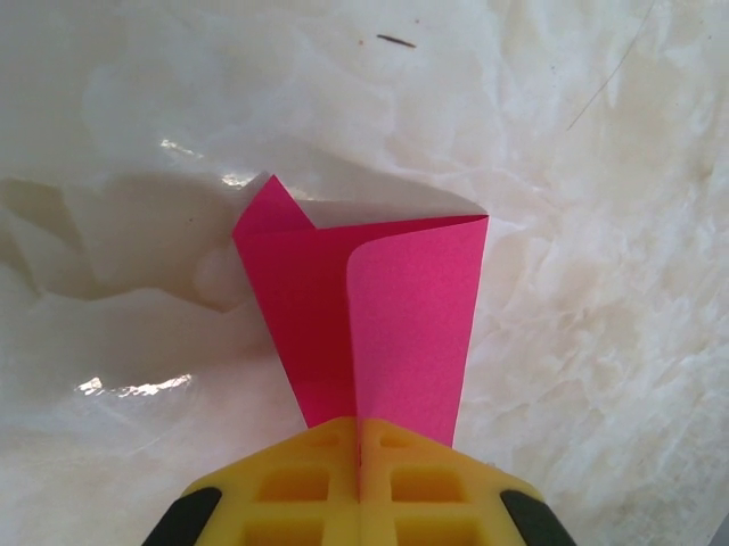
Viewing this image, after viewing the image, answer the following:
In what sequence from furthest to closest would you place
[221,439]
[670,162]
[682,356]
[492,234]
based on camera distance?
[682,356] > [670,162] > [492,234] > [221,439]

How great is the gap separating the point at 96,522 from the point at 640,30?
0.663 ft

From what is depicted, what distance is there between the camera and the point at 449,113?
11.2cm

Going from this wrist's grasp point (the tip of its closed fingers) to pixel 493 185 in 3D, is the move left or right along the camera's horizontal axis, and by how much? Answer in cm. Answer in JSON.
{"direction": "right", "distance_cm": 3.8}

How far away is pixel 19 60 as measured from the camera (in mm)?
69

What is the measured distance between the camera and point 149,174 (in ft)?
0.273

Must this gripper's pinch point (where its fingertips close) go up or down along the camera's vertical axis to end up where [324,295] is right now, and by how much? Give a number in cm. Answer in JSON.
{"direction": "up", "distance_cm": 3.0}

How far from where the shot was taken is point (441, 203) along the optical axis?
121 millimetres

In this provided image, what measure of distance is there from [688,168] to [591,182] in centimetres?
6.3

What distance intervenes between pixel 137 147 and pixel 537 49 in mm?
103

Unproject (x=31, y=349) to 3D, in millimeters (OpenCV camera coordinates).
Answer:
(-62, 14, 84)

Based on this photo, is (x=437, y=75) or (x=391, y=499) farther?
(x=437, y=75)

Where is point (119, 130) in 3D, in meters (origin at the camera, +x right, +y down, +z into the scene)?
(-0.042, -0.026, 0.078)

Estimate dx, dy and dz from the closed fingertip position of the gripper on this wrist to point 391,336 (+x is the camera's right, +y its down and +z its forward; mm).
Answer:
(8, -18, 26)

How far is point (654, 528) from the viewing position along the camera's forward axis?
333mm

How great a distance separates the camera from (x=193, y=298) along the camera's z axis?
0.314ft

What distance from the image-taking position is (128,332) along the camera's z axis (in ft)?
0.300

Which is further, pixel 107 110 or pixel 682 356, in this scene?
pixel 682 356

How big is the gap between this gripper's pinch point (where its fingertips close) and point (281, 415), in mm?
33

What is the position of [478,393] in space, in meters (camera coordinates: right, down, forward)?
(0.044, 0.042, 0.160)

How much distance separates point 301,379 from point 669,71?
0.520 ft

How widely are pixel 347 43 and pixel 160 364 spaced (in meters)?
0.079

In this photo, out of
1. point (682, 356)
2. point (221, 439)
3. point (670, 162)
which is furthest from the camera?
point (682, 356)

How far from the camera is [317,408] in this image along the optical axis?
0.114 metres

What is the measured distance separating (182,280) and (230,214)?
0.056 ft

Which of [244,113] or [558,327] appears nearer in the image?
[244,113]

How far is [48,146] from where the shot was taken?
0.074 meters
